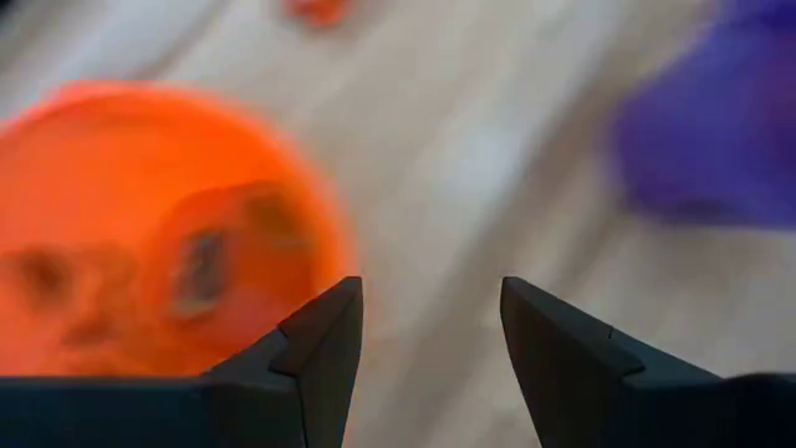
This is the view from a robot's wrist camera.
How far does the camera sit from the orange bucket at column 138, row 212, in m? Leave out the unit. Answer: 0.22
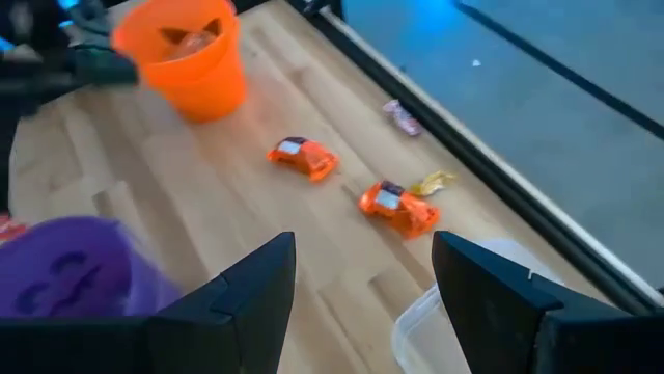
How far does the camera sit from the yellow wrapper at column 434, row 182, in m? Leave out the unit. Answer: 0.40
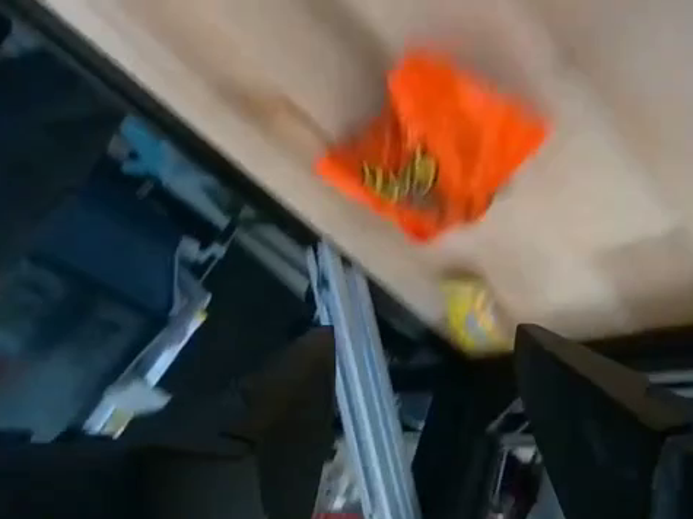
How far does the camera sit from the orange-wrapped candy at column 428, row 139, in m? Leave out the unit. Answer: 0.13
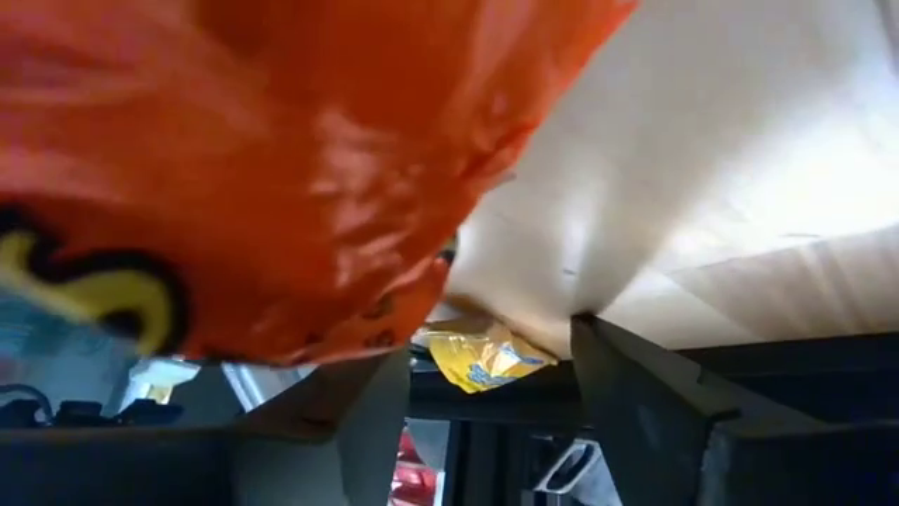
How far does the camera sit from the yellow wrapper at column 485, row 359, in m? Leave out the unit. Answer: 0.11
